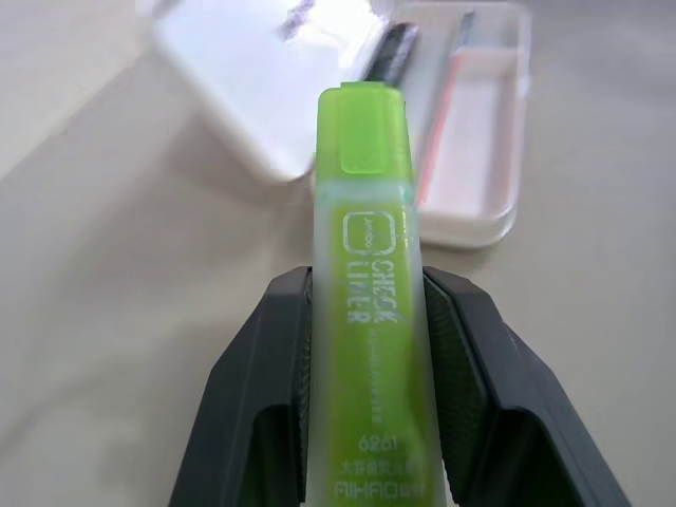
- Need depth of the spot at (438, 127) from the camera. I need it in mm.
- 229 millimeters
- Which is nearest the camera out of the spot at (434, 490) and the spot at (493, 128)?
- The spot at (434, 490)
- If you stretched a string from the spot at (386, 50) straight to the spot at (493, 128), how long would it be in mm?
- 89 millimeters
